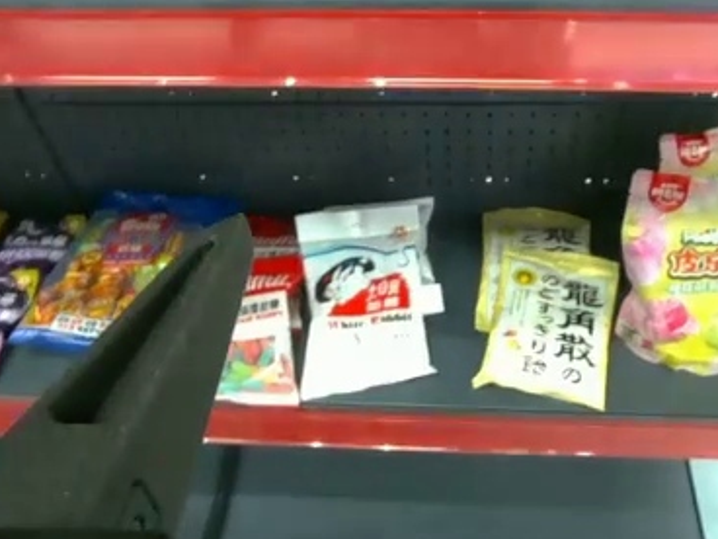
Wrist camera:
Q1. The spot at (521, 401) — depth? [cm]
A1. 64.1 cm

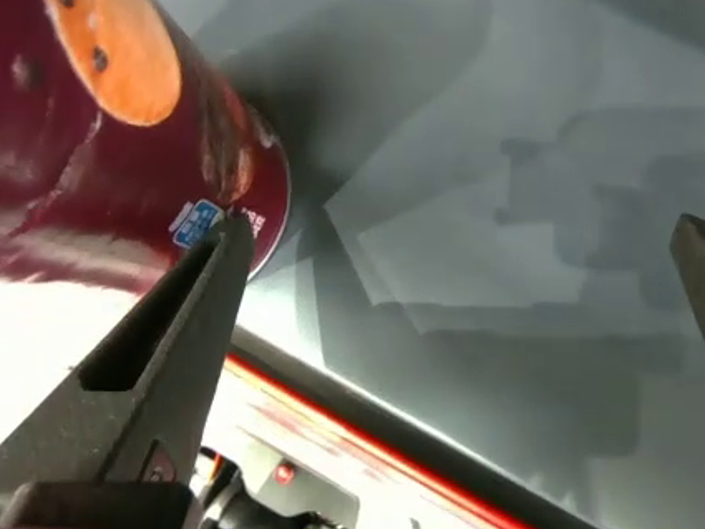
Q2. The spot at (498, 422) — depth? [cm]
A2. 14.8 cm

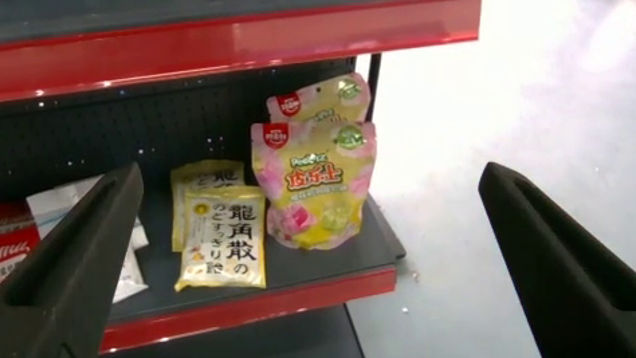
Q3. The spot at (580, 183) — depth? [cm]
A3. 178.9 cm

